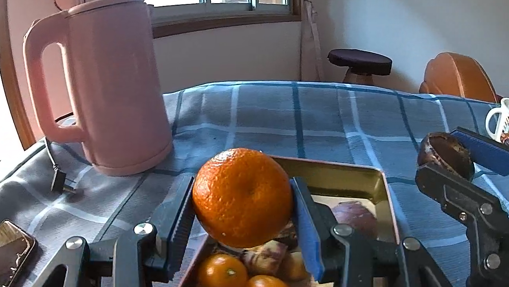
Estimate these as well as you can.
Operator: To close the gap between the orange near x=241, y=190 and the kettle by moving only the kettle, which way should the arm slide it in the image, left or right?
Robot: right
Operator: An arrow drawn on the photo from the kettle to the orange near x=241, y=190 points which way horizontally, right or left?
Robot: right
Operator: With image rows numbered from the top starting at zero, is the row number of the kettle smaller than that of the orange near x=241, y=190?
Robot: yes
